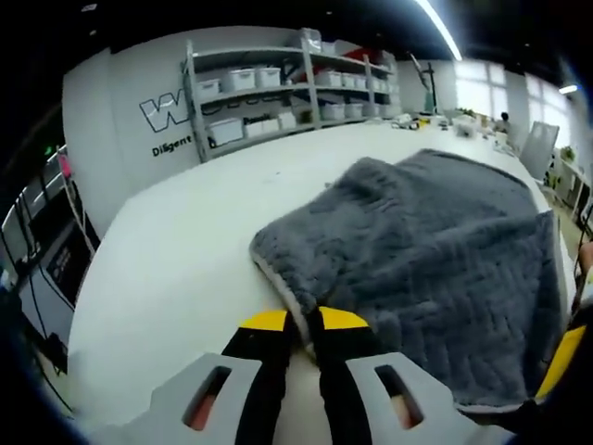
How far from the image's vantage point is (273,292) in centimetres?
15.2

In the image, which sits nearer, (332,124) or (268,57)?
(268,57)

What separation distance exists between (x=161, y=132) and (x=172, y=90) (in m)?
0.553

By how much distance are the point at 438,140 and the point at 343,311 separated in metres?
0.875

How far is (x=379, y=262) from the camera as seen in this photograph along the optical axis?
0.449ft

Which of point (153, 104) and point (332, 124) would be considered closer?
point (153, 104)

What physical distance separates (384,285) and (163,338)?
179 millimetres

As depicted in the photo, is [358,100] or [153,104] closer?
[153,104]

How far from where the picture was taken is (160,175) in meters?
1.931

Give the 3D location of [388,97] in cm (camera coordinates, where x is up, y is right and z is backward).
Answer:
(289.8, 206.4, -358.4)

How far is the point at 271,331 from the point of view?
81 millimetres

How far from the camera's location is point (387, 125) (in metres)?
1.108

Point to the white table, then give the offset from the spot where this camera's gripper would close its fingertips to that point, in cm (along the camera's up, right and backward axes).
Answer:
(185, 241), offset (2.4, -15.8, -11.8)

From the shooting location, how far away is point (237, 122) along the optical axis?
79.30 inches

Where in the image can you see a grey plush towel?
(435, 250)

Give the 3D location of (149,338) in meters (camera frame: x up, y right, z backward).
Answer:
(-0.102, -0.131, -0.111)

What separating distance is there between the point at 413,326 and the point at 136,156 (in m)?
2.651

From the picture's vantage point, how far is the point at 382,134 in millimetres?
765

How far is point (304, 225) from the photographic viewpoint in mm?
190
